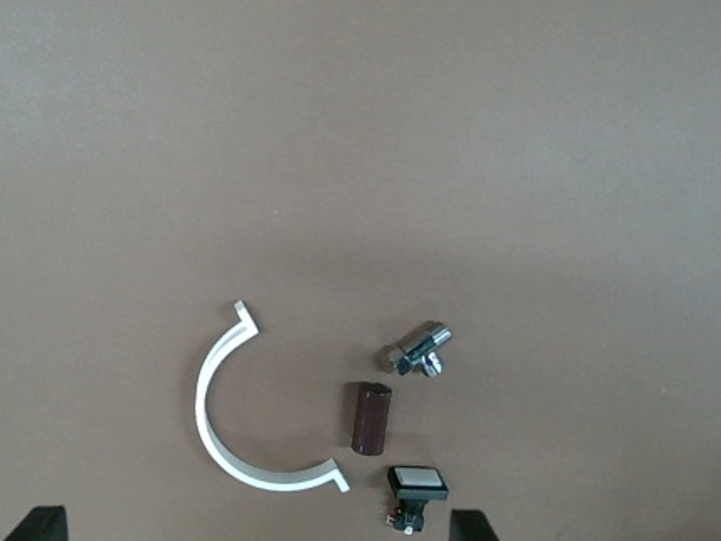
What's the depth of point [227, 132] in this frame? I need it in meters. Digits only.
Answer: 0.531
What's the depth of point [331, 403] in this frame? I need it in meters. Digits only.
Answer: 0.592
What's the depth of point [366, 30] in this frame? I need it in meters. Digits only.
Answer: 0.544
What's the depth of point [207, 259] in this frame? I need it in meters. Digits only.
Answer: 0.544
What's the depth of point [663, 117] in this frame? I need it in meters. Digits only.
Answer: 0.620
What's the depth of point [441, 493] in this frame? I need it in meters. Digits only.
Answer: 0.598
